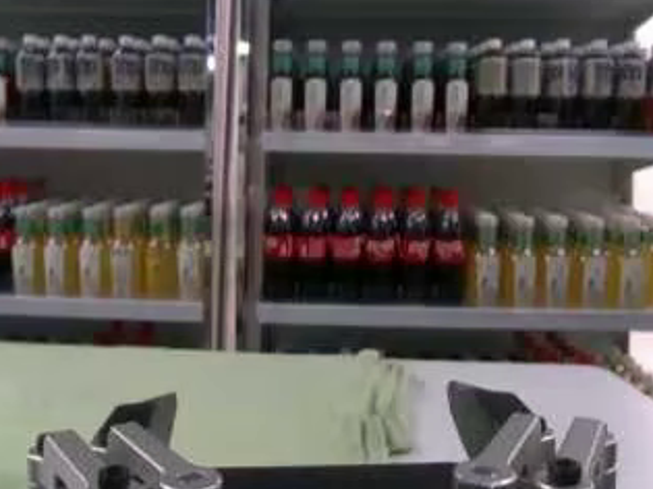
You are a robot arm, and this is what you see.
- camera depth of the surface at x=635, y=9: 5.0 feet
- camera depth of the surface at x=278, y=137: 4.5 feet
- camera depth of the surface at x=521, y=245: 4.6 feet
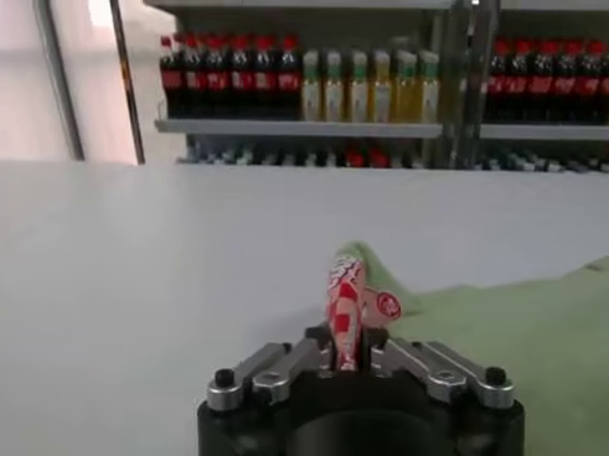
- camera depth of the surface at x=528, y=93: 3.9 feet
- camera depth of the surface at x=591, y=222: 1.4 feet
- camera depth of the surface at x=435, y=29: 4.5 feet
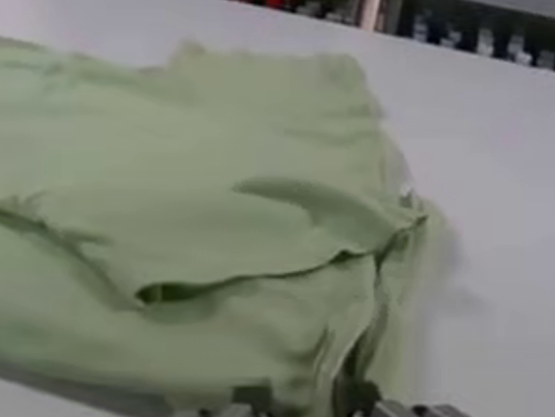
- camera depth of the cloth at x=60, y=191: 1.2 feet
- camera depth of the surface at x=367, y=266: 1.1 feet
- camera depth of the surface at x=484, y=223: 1.3 feet
